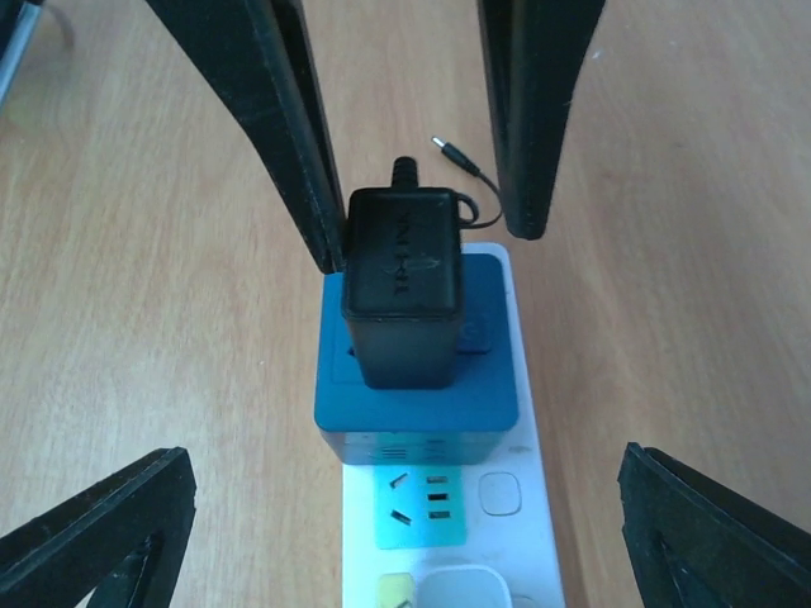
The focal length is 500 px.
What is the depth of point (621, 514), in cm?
21.3
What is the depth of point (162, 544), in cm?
8.4
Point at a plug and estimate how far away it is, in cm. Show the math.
Location: (401, 298)
Edge pixels: (345, 272), (460, 272)
Apparent span = 460 - 345 = 115 px
Real span ≈ 2.4 cm
Distance from the camera = focal length × real span / apparent span = 500 × 2.4 / 115 = 10.4 cm
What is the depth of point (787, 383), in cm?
24.3
